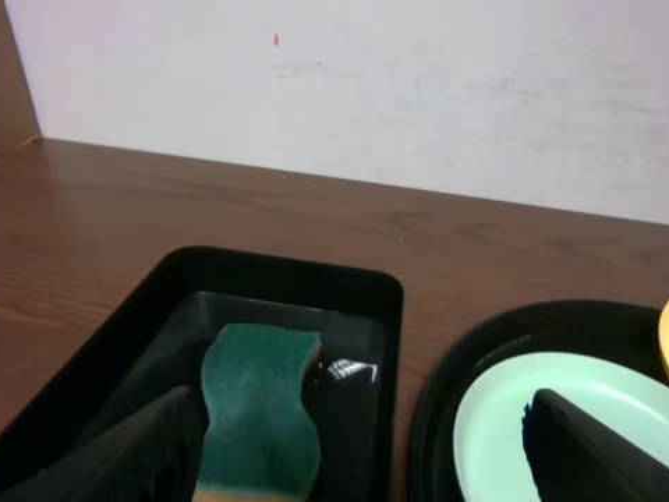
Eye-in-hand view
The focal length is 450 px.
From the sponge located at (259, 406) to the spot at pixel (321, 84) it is 42.0 cm.
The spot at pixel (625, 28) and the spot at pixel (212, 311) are 51.4 cm apart.
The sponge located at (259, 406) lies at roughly 25.8 cm from the camera.
